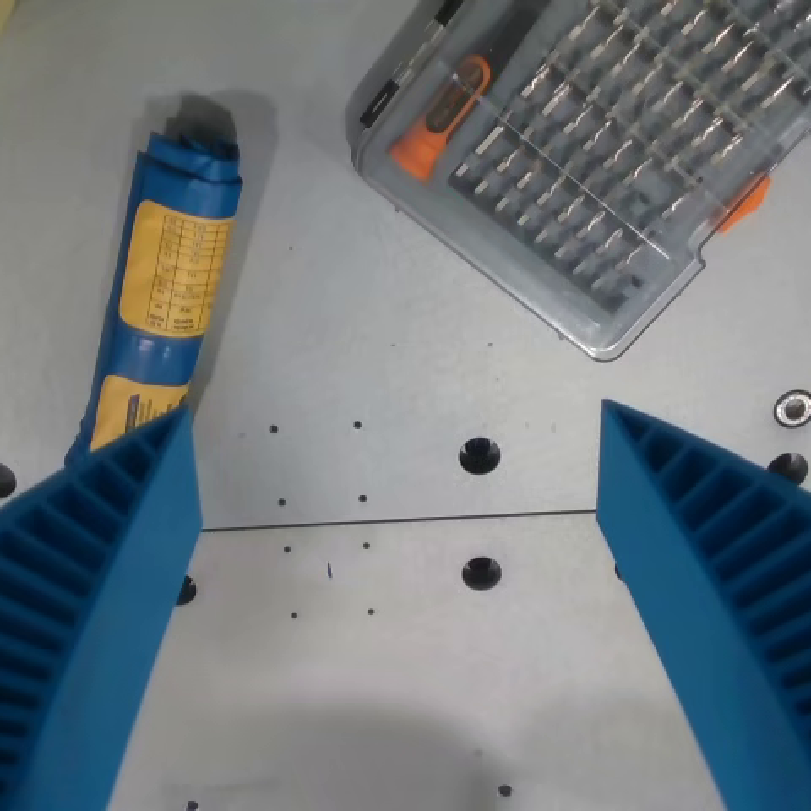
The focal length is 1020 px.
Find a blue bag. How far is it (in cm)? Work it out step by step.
Position in the image: (173, 279)
Edges: (114, 283), (212, 306)
Size in the image = √((212 - 114)² + (306 - 283)²) = 101 px
Real size ≈ 3.8 cm
Distance from the camera = focal length × real size / size in the image = 1020 × 3.8 / 101 = 38.4 cm
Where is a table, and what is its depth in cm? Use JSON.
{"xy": [416, 338], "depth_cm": 42.3}
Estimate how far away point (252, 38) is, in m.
0.371
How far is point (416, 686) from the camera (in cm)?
50.3
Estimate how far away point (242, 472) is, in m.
0.450
